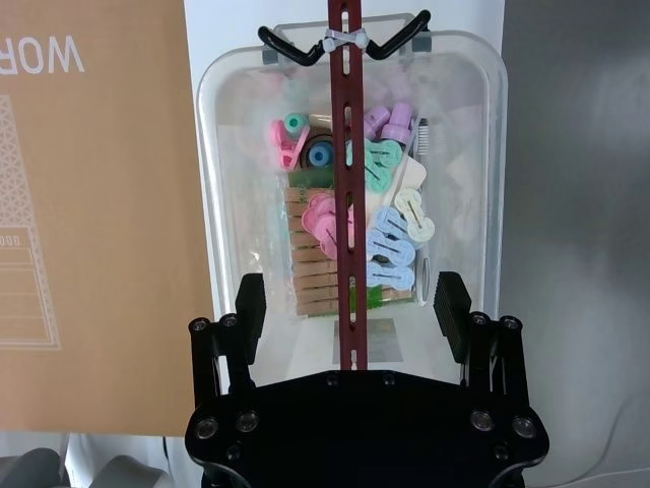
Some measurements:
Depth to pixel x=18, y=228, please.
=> approx. 49.6 cm
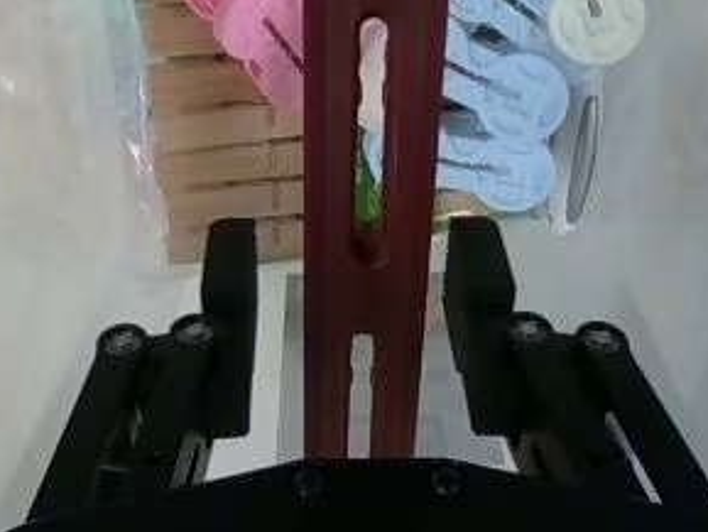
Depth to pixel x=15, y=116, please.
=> approx. 32.3 cm
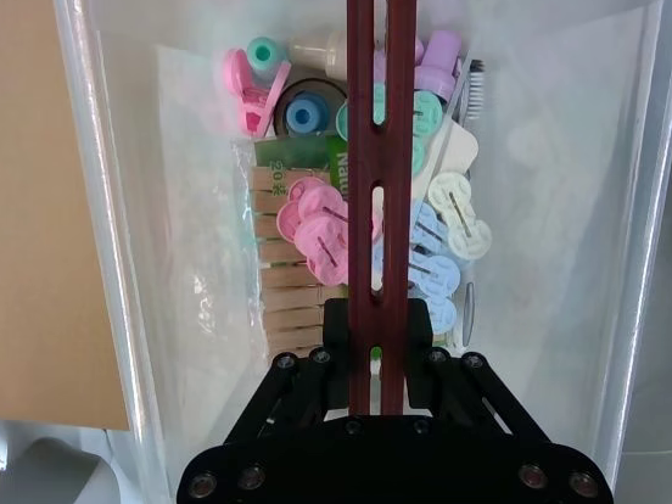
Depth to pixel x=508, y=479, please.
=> approx. 10.6 cm
